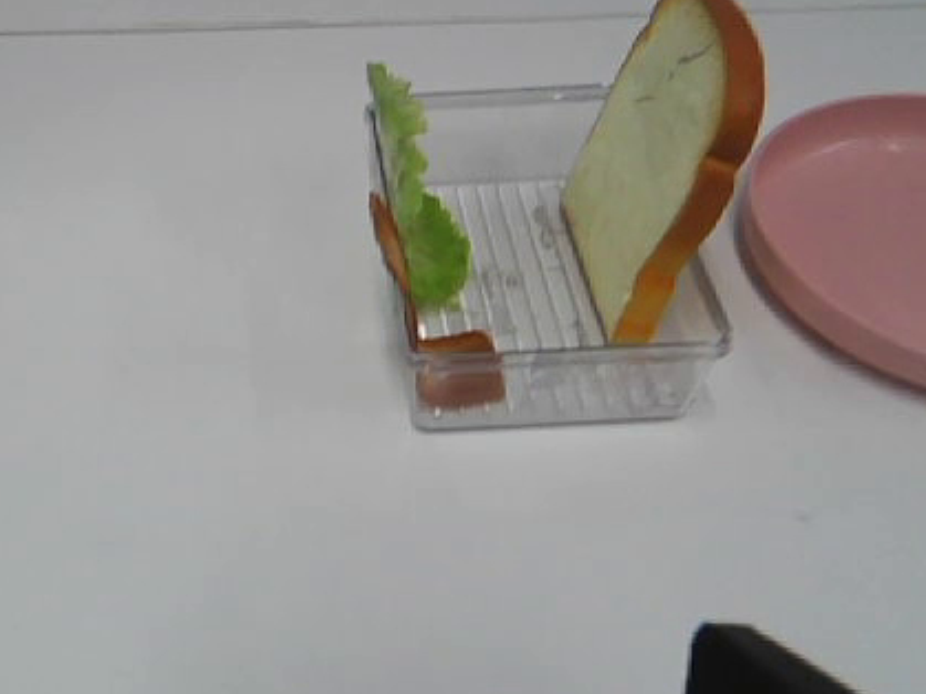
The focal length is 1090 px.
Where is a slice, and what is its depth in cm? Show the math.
Position in the image: (650, 182)
Endpoints: (593, 297), (738, 8)
Size in the image = √((738 − 593)² + (297 − 8)²) = 323 px
True size ≈ 13.8 cm
Depth = focal length × true size ÷ size in the image = 1090 × 13.8 ÷ 323 = 46.6 cm
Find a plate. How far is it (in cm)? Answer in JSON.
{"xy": [880, 195], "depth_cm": 57.6}
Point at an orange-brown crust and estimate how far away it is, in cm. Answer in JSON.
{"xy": [743, 100], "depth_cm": 42.6}
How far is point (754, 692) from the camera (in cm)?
10.4
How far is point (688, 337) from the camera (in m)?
0.481
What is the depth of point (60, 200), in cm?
58.2
